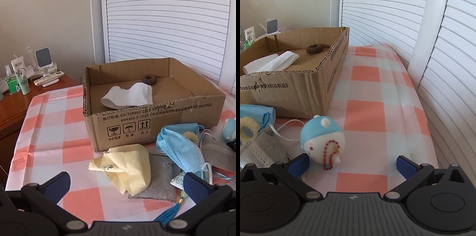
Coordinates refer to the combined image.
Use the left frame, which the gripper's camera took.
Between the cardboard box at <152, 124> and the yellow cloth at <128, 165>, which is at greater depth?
The cardboard box is farther.
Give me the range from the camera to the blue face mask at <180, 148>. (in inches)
Estimated at 8.4 in.
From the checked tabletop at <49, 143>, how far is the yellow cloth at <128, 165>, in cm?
Just about 17.1 cm.
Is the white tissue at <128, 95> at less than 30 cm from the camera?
no
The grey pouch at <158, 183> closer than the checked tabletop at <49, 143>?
yes
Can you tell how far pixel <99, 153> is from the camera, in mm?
290 mm, roughly.
